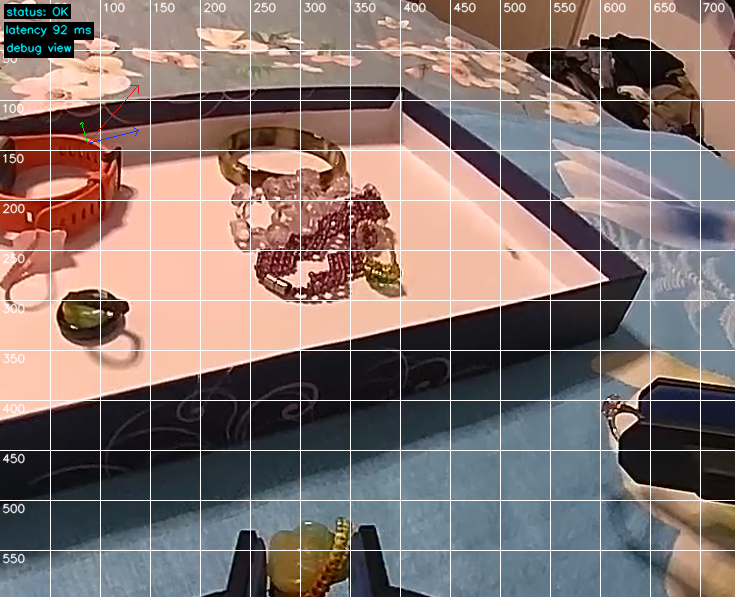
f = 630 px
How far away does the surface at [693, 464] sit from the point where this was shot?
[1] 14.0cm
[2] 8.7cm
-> 1
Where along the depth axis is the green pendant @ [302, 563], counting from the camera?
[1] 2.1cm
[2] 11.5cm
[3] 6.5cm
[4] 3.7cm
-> 2
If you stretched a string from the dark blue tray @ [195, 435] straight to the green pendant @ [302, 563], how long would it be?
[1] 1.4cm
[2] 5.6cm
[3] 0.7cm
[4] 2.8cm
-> 2
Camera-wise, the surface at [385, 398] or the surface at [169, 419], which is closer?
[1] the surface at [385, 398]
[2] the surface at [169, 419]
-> 2
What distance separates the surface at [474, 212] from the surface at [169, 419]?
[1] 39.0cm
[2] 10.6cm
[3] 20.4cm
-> 3
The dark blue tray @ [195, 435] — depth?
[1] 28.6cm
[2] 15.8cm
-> 2
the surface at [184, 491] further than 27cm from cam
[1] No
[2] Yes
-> 1
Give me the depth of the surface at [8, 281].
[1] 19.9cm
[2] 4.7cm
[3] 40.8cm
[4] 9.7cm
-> 1
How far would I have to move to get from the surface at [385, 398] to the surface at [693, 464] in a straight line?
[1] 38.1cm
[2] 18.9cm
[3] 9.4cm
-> 3
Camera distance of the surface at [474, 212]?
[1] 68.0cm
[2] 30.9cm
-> 2
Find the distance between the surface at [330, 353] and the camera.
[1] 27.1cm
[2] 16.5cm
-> 2
